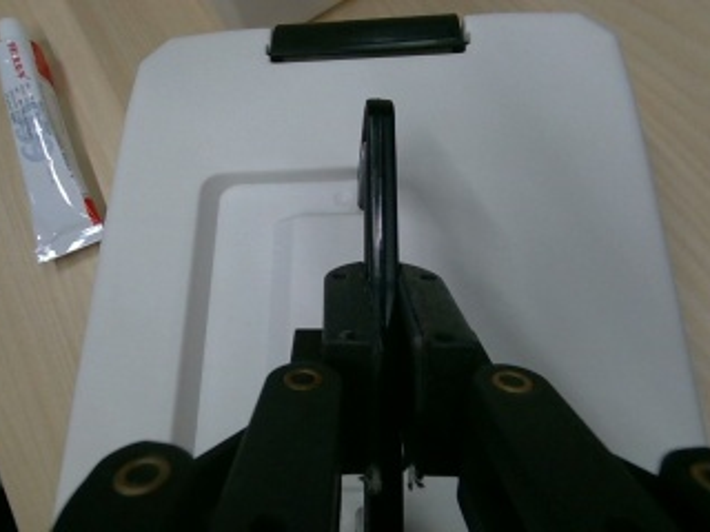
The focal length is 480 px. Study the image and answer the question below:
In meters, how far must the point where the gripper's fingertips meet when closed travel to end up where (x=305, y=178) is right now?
0.090

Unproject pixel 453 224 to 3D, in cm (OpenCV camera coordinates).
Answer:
(3.4, -1.4, 17.1)

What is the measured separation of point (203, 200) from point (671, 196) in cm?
19.2

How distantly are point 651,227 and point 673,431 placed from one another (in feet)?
0.218

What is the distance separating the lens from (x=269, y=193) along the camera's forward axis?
0.191m

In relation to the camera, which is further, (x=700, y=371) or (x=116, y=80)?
(x=116, y=80)

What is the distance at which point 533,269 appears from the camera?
0.537ft

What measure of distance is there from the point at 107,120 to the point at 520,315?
218mm

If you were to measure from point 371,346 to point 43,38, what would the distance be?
287 mm

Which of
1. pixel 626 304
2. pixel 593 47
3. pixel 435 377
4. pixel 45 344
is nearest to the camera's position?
pixel 435 377

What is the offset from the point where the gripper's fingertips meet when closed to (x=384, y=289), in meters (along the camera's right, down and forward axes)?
(0.003, -0.002, -0.015)

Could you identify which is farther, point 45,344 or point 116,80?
point 116,80

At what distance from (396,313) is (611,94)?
0.452 feet

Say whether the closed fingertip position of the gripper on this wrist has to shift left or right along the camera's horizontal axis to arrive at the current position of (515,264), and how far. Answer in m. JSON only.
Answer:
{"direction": "right", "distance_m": 0.051}

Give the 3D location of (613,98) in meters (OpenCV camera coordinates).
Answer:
(0.093, -0.060, 0.177)

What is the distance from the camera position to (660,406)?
137 mm

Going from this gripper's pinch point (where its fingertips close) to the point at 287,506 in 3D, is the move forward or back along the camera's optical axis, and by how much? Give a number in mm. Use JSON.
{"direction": "back", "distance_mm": 63}

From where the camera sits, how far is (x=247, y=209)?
191mm

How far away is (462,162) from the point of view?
0.176m

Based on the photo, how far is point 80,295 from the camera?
0.219 meters

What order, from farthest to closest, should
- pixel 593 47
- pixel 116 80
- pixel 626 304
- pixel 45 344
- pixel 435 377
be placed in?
pixel 116 80 > pixel 45 344 > pixel 593 47 > pixel 626 304 > pixel 435 377

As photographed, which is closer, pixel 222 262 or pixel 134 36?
pixel 222 262

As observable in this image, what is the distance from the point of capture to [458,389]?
0.252ft

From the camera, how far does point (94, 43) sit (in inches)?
9.96

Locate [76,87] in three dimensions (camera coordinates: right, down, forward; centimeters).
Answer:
(-14.8, -9.5, 24.7)

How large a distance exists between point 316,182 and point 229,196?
3.5 cm

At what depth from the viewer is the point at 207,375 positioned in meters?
0.174
